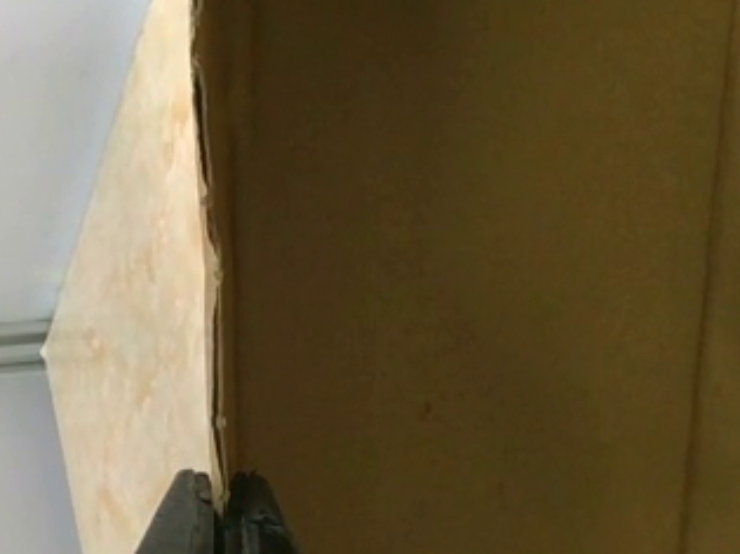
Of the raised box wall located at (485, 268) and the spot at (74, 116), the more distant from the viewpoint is the spot at (74, 116).
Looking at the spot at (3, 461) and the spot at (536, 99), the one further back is the spot at (3, 461).
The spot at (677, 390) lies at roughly 19.7 cm from the camera.
